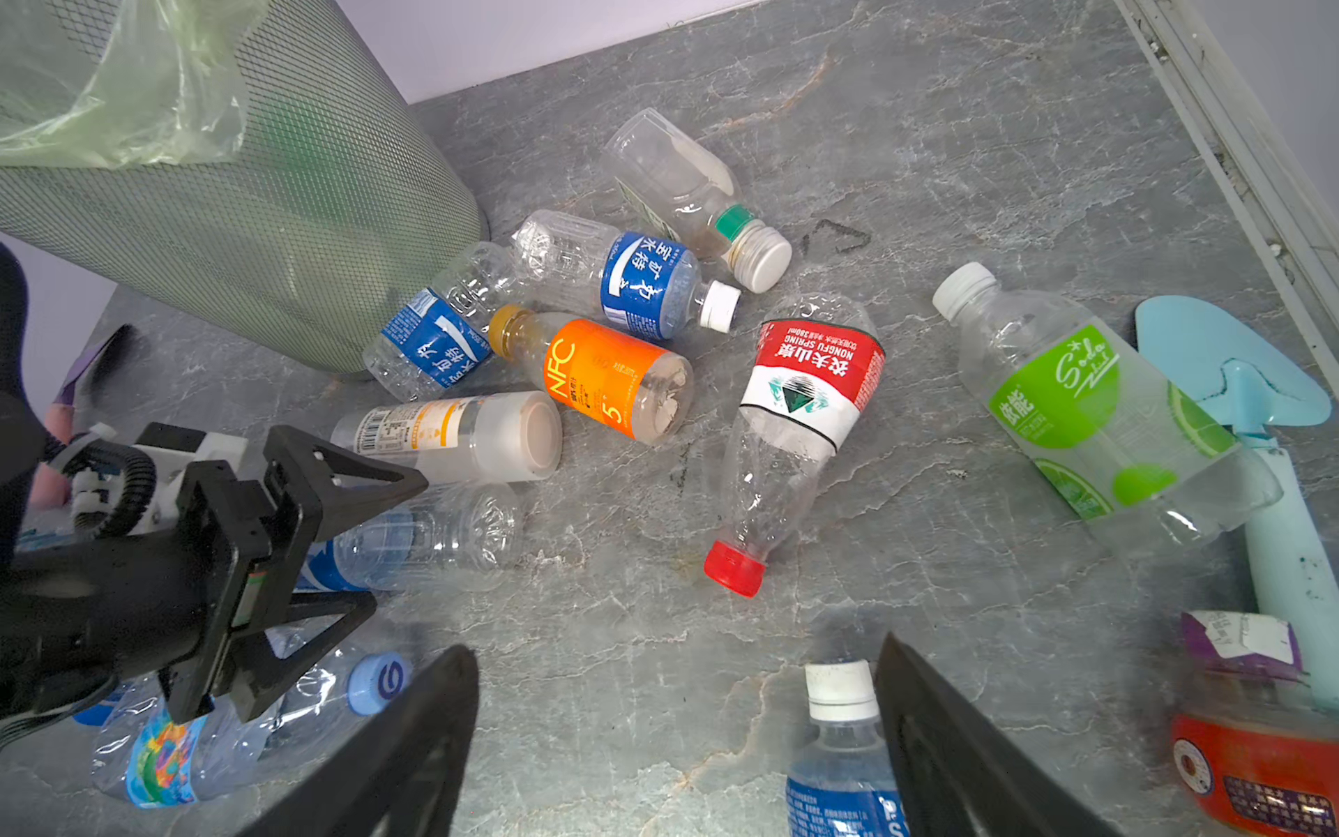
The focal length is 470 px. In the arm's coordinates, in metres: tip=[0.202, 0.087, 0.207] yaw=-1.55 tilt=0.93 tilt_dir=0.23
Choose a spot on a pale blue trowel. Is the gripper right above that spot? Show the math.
Pale blue trowel: pixel (1211, 356)
Going straight down, the gripper lands at: (764, 645)
Gap right in the image ≈ 0.245 m
Gap up in the image ≈ 0.127 m
Image right, in the arm's axes = (cos(yaw), sin(yaw)) = (cos(-1.55), sin(-1.55)) = (0.021, -1.000)
Image up, in the arm's axes = (-sin(yaw), cos(yaw)) = (1.000, 0.021)
Move = gap right × image right + gap up × image up = 0.245 × (0.021, -1.000) + 0.127 × (1.000, 0.021) = (0.132, -0.242) m
Goal = tip + move = (0.202, 0.087) + (0.132, -0.242) = (0.334, -0.155) m
Distance to move = √(0.132² + (-0.242)²) = 0.276 m
Lined up (within 0.02 m)? 0.276 ≥ 0.02, so no
